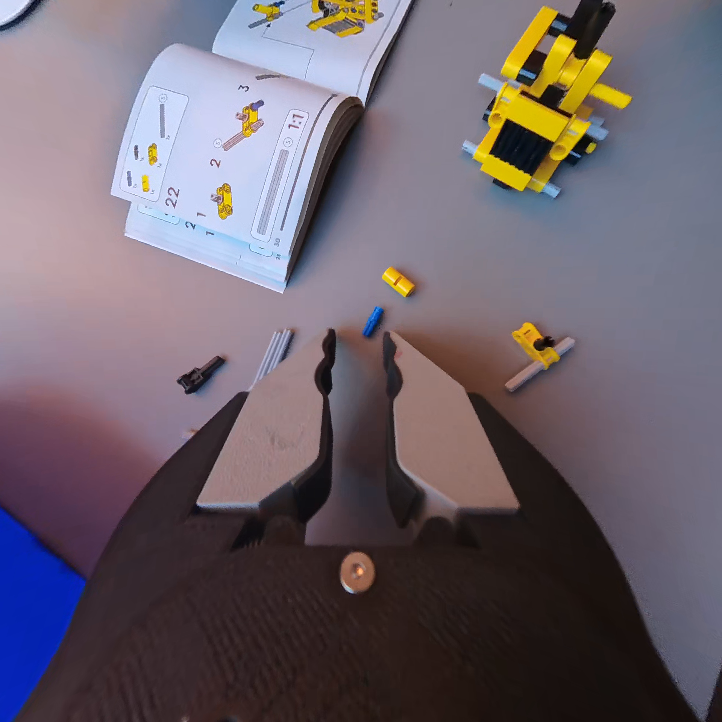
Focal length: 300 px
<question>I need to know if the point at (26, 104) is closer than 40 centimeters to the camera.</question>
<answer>Yep</answer>
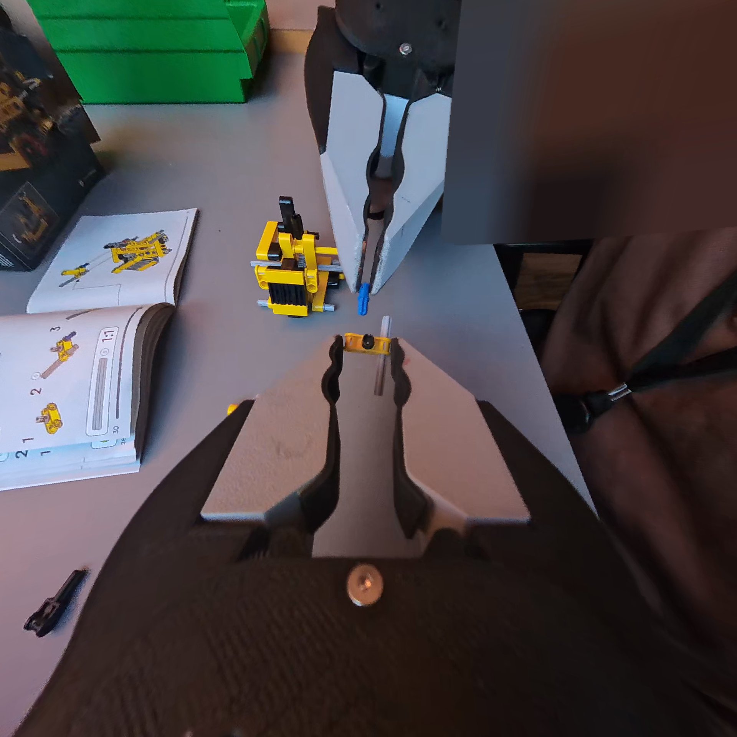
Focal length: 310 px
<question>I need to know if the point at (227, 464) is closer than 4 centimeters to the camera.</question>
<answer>Nope</answer>
